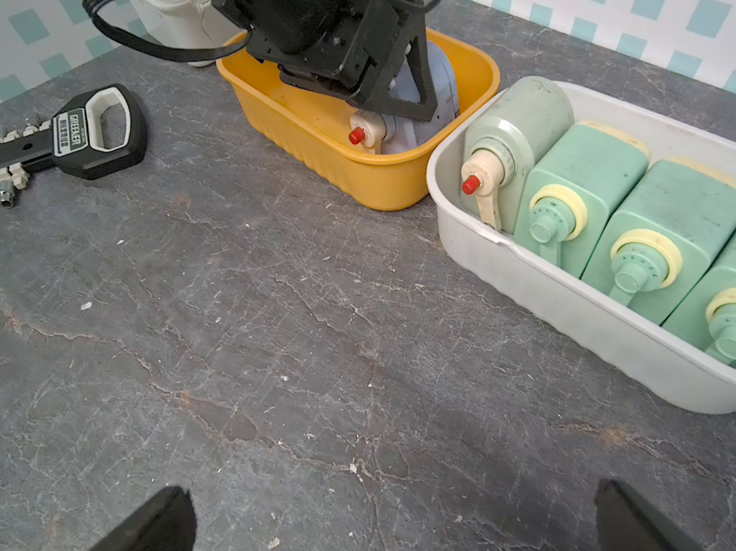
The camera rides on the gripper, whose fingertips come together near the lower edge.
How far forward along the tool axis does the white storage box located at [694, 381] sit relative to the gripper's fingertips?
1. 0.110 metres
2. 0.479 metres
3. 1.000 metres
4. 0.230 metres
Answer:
1.
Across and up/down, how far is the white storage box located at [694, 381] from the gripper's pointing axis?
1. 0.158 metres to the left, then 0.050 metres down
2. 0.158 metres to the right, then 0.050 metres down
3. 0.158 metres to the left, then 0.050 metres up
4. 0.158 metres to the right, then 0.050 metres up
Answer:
2.
